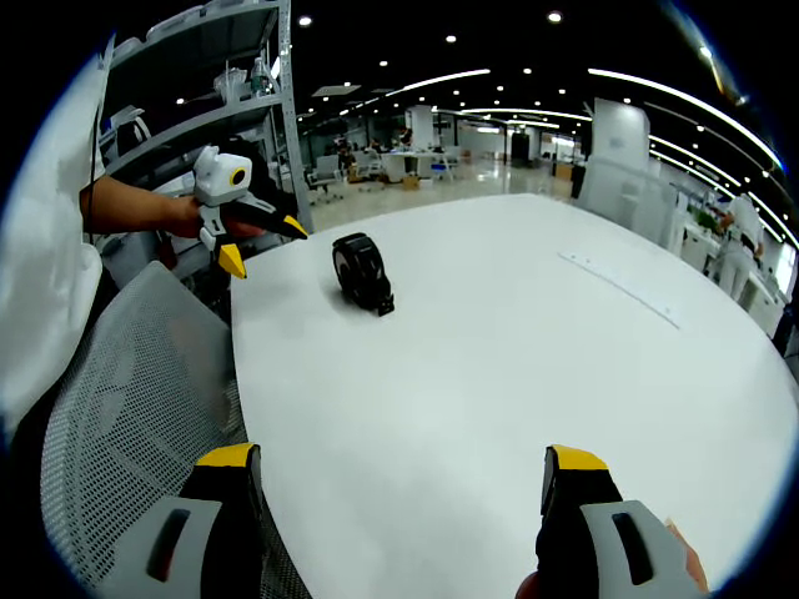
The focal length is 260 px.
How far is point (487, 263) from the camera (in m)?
0.40
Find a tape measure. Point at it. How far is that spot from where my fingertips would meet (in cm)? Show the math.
Where the fingertips would meet: at (411, 436), depth: about 12.5 cm
Tape measure: at (365, 283), depth: about 32.0 cm
Ahead = object depth - fingertip depth = 32.0 - 12.5 = 19.5 cm
Right of the fingertips: about -5.1 cm
Down from the fingertips: about -10.1 cm
Distance = sqrt(ahead^2 + right^2 + down^2) = sqrt(19.5^2 + (-5.1)^2 + (-10.1)^2) = 22.5 cm
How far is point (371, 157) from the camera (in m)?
4.74
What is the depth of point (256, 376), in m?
0.25
